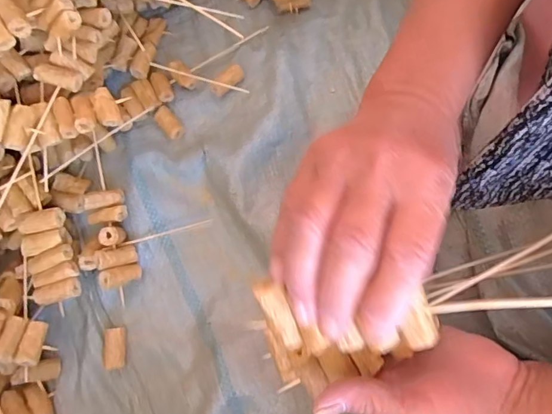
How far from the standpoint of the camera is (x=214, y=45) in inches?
22.92

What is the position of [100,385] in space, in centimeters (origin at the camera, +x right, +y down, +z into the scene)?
(-17.1, 17.4, 47.6)

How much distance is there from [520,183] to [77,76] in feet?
1.31

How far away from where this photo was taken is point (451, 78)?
0.879 ft

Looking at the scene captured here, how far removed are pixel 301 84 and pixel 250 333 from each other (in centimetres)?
27.3

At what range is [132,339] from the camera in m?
0.48

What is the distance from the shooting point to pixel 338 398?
0.893 feet

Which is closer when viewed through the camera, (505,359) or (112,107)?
(505,359)

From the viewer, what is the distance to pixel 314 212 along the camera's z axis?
219 millimetres

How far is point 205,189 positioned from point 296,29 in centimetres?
21.5

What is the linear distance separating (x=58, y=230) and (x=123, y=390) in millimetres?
166

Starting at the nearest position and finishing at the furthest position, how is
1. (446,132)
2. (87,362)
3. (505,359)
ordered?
(446,132) → (505,359) → (87,362)

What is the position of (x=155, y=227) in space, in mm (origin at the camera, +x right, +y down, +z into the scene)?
(-127, 21, 504)

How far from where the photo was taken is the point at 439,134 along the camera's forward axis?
0.818 feet

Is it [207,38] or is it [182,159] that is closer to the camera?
[182,159]

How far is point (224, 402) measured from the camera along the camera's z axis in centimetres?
42.6

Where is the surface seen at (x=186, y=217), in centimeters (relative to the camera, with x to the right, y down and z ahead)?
(-9.5, 1.1, 50.8)

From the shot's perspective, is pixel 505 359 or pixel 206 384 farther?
pixel 206 384

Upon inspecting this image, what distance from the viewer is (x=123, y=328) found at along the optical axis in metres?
0.48

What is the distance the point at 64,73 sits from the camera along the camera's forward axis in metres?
0.45

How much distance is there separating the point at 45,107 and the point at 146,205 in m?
0.14

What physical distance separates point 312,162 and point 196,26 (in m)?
0.40

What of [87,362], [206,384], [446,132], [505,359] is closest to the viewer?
[446,132]
